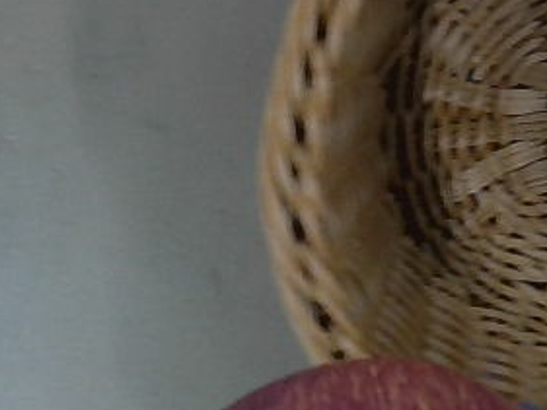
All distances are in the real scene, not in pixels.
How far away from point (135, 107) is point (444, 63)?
0.100 m

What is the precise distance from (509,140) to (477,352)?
0.068 metres

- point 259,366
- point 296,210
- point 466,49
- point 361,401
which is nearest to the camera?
point 361,401

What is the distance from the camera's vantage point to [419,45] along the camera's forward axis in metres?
0.277

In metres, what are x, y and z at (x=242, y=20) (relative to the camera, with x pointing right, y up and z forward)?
(-0.010, 0.059, 0.290)

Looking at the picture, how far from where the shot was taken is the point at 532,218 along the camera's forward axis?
0.288 meters

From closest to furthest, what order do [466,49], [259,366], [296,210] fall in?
1. [296,210]
2. [466,49]
3. [259,366]

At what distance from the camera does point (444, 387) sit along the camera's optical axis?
147mm

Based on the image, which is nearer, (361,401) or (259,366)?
(361,401)

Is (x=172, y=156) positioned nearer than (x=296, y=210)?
No

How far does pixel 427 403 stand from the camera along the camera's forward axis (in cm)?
14.1

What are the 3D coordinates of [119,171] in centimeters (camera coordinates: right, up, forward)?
(-5.1, 1.1, 30.2)

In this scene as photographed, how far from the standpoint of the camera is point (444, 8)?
0.274 metres

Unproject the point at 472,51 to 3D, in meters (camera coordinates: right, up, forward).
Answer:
(0.061, 0.047, 0.276)

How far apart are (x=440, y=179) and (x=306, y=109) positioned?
7.8 cm

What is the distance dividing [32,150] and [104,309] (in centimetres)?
6.0

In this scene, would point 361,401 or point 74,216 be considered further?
point 74,216

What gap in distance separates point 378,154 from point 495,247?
0.051m

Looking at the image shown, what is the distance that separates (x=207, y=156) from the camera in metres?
0.300

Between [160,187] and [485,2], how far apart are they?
12.0cm

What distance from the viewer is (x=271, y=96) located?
227 millimetres

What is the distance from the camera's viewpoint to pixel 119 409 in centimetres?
32.2

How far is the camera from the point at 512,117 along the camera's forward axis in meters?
0.281
